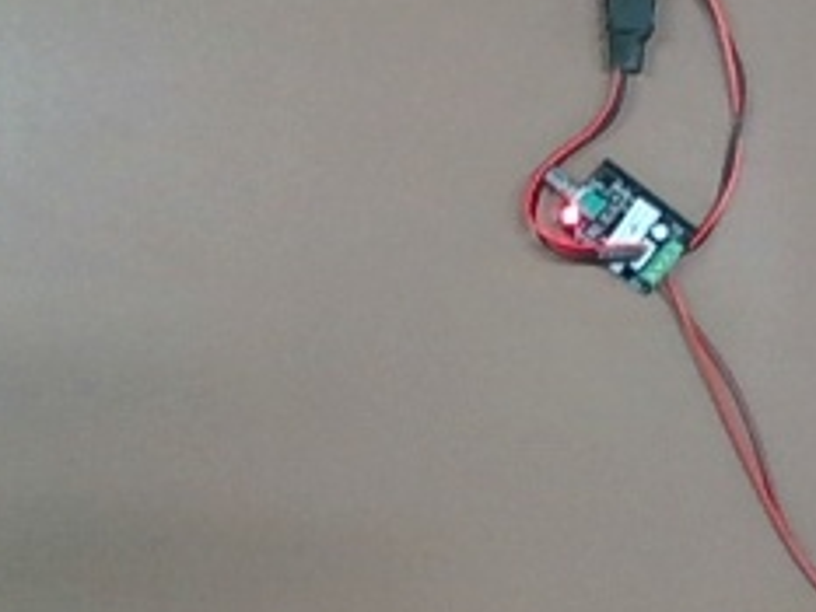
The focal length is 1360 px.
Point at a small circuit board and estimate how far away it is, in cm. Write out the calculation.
Pixel: (642, 232)
Opposite edges: (583, 190), (674, 267)
Apparent size = sqrt((674 - 583)^2 + (267 - 190)^2) = 119 px
Physical size: about 4.9 cm
Depth = focal length * physical size / apparent size = 1360 * 4.9 / 119 = 56.0 cm
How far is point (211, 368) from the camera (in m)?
0.57
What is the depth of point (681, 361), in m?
0.57
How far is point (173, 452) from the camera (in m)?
0.57
